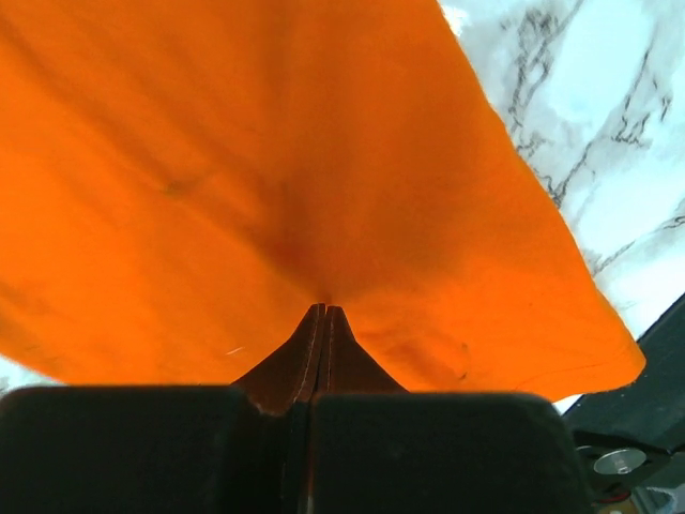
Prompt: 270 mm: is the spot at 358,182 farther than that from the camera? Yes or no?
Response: No

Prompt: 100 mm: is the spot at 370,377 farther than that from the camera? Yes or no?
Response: No

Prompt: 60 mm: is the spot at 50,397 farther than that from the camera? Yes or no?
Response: No

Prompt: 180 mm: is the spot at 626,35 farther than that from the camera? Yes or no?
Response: No

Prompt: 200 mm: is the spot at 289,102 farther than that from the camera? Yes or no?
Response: No

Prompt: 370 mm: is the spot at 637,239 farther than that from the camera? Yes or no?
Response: No

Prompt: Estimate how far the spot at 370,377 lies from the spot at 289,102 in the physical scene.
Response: 81 mm

